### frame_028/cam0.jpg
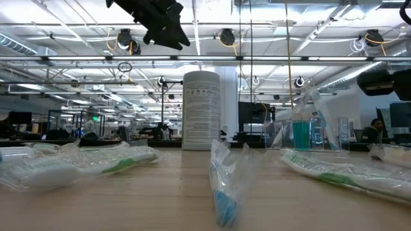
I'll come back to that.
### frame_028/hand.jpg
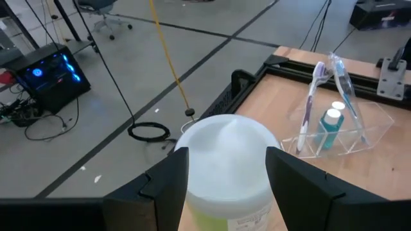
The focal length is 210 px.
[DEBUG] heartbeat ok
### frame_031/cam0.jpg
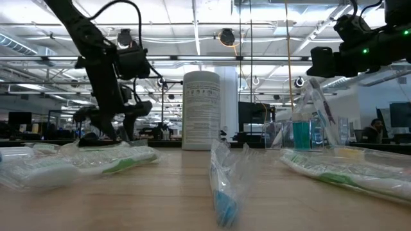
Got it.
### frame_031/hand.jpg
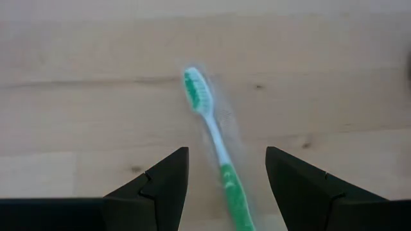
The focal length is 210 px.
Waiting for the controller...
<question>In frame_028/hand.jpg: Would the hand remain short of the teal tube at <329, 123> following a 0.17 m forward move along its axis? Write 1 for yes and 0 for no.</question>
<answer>1</answer>
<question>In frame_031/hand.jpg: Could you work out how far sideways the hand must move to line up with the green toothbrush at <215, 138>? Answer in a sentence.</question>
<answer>The off-center distance of the green toothbrush at <215, 138> from the gripper centerline is 0.005 m to the left.</answer>
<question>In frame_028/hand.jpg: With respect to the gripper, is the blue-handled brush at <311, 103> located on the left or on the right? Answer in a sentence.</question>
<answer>To grasp the blue-handled brush at <311, 103>, the jaws have to slide right.</answer>
